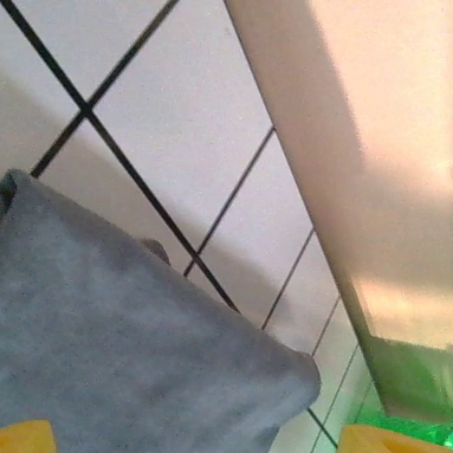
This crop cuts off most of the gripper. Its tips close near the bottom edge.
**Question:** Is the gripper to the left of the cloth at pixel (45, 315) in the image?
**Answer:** no

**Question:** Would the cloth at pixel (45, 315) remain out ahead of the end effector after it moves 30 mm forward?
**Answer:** yes

